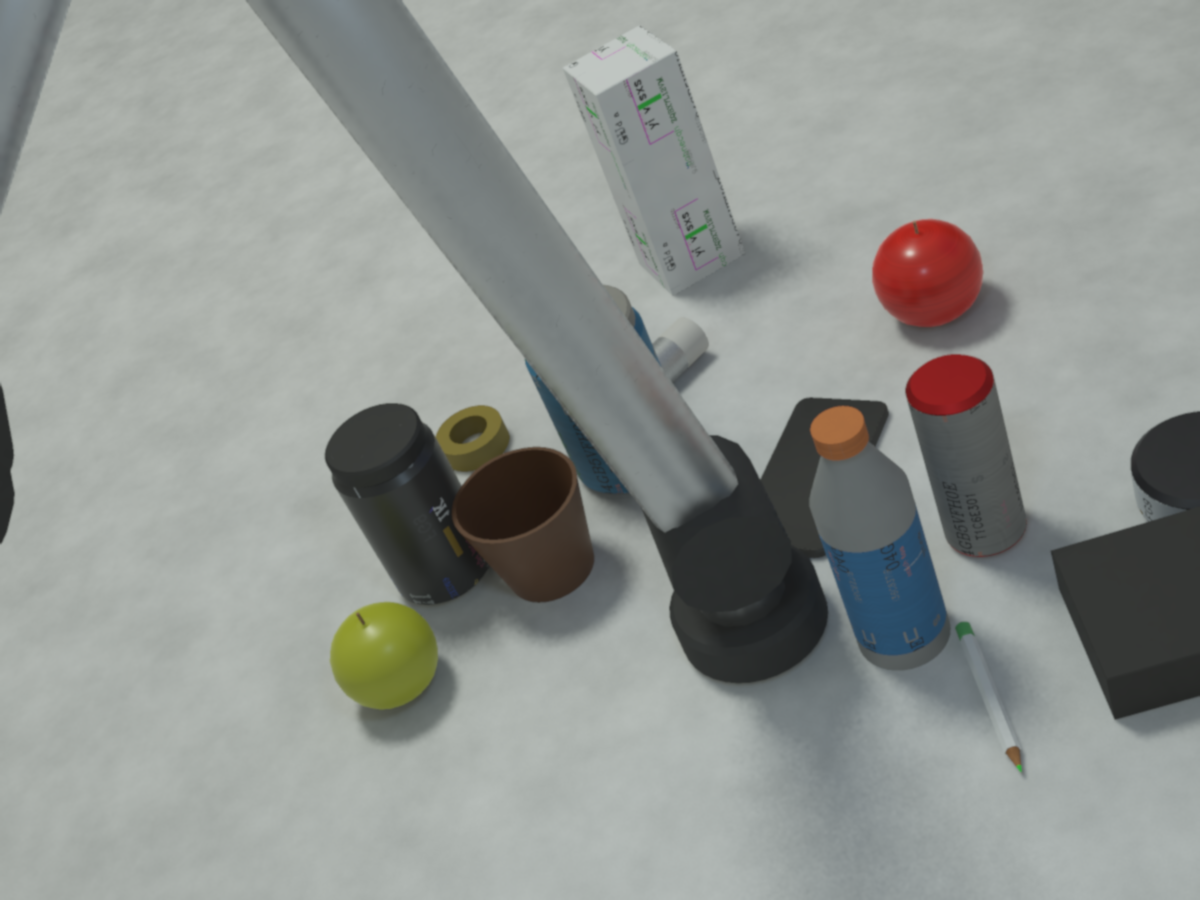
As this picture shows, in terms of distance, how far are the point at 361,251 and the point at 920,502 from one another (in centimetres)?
69.0

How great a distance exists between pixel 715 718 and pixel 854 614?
0.11 m

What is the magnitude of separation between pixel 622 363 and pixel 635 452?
0.196 feet

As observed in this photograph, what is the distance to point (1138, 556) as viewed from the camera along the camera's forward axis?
96.5 centimetres

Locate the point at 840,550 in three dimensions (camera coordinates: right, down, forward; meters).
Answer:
(0.138, 0.058, 0.948)

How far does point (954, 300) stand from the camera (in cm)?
118.9

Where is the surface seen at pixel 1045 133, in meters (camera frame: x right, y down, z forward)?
(0.368, -0.261, 1.360)

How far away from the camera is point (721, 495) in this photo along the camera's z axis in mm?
969

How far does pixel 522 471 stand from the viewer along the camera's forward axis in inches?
45.99

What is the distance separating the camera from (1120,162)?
1.30m

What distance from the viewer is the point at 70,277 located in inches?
68.55

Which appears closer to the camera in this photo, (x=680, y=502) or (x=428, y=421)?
(x=680, y=502)

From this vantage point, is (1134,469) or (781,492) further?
(781,492)

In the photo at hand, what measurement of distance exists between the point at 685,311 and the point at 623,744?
431 mm

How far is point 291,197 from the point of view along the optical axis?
1.71 m

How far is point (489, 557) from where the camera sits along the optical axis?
3.677 feet

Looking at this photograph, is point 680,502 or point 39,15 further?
point 680,502
